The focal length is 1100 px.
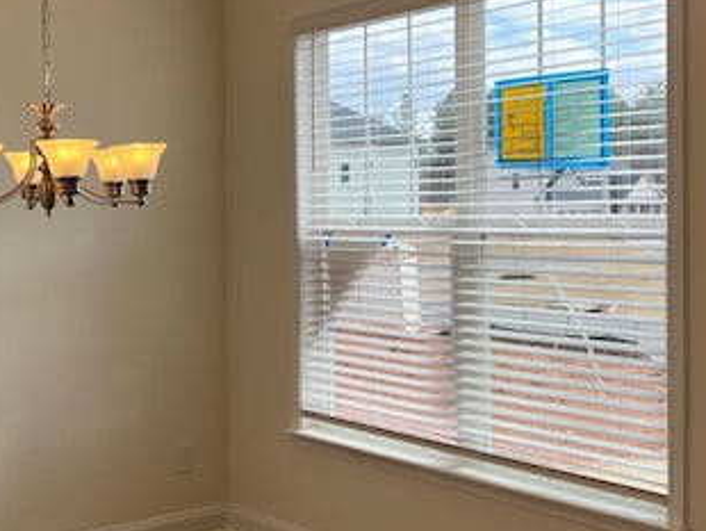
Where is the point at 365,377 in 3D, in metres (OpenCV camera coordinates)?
(0.05, 0.45, 4.46)

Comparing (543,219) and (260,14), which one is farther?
(260,14)

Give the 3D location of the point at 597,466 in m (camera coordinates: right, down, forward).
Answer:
(0.78, 0.64, 3.62)

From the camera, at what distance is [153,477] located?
4.93 meters

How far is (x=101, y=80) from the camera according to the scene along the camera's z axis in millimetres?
4647

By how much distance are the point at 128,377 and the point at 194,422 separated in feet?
1.37

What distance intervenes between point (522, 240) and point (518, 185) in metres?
0.19

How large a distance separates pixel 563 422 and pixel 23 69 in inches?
99.7

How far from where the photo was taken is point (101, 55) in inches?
183

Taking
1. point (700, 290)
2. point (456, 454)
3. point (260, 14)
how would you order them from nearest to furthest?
1. point (700, 290)
2. point (456, 454)
3. point (260, 14)

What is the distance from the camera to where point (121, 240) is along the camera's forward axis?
477 cm

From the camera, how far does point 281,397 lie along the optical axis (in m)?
4.86

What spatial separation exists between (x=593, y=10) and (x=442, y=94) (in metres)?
0.70

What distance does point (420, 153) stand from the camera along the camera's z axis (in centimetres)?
416

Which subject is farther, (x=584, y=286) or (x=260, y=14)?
(x=260, y=14)

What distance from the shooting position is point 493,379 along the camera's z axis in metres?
3.93

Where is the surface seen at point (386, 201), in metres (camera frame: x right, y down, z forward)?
(0.13, -0.25, 4.32)

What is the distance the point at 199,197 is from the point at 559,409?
2.06 m

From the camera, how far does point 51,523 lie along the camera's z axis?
461cm

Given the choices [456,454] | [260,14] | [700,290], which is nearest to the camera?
[700,290]

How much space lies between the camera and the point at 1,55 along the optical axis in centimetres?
435

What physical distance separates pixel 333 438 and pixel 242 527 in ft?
2.74

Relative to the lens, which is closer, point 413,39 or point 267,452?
point 413,39
